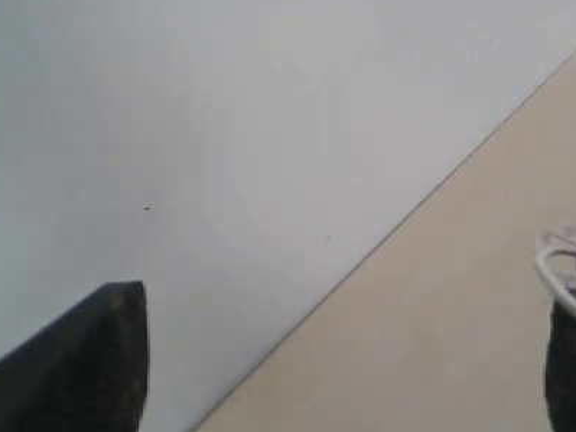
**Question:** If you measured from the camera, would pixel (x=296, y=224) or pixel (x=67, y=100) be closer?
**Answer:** pixel (x=67, y=100)

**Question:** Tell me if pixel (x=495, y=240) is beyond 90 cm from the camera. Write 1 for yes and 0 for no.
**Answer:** 0

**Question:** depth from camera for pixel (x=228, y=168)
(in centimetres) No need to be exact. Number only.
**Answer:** 46

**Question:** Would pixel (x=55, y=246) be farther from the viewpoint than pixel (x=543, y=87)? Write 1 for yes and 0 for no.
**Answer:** 0

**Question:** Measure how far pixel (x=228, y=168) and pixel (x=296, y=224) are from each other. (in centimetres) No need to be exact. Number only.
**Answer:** 8

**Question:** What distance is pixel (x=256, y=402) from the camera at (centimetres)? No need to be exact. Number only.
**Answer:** 53

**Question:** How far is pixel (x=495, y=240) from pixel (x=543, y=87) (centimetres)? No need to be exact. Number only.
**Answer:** 18

